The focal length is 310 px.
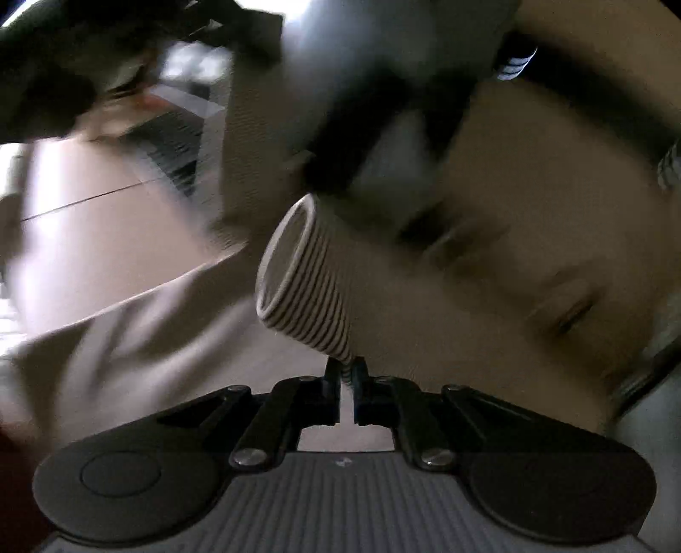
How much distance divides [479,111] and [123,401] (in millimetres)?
507

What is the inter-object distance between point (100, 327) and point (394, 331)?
28.0cm

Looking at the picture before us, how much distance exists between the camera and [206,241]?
33.4cm

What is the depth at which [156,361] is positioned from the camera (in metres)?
0.212

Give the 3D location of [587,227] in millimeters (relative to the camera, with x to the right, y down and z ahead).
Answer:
(312, -79, 313)

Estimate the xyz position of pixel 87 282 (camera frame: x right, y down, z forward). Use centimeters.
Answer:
(-25.7, -0.7, 24.6)

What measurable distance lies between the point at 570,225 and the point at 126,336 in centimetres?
49.7

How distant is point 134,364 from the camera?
20.3 centimetres

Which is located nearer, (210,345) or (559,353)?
(210,345)

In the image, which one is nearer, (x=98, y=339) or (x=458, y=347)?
(x=98, y=339)

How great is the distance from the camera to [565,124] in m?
0.285

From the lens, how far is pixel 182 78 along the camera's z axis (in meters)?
0.439

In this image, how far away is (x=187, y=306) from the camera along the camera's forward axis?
249mm

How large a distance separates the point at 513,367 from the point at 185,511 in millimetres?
376

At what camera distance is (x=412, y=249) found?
437 mm

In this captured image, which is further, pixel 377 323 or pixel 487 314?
pixel 487 314

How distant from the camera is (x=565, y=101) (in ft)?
0.887
